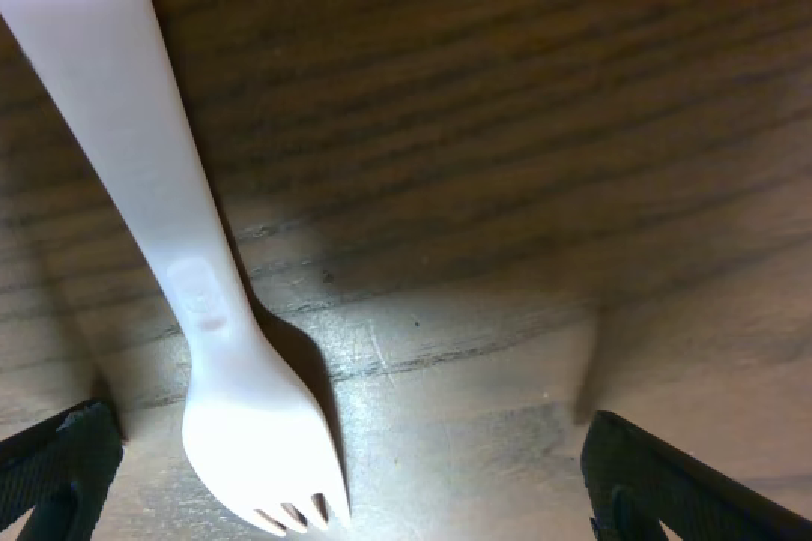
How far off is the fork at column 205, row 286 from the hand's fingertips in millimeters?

42 millimetres

